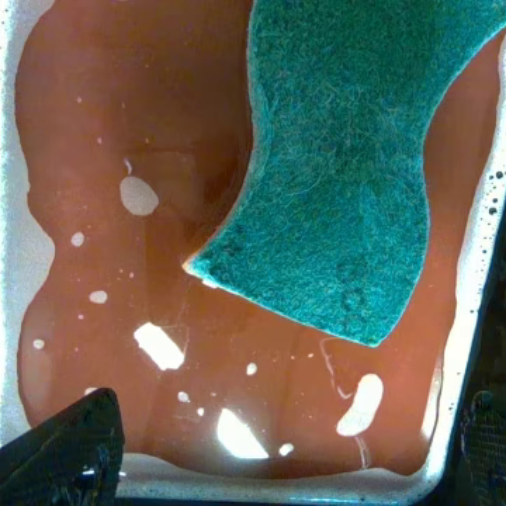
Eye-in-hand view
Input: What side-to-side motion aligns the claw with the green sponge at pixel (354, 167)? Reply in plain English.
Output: Measured left/right from the fingertips, the green sponge at pixel (354, 167) sits 1.8cm right.
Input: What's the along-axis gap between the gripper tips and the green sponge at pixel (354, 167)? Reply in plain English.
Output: Looking down the gripper's axis, the fingertips are behind the green sponge at pixel (354, 167) by 5.7cm.
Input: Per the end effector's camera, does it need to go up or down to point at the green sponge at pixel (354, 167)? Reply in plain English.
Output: In the gripper's camera frame, the direction toward the green sponge at pixel (354, 167) is up.
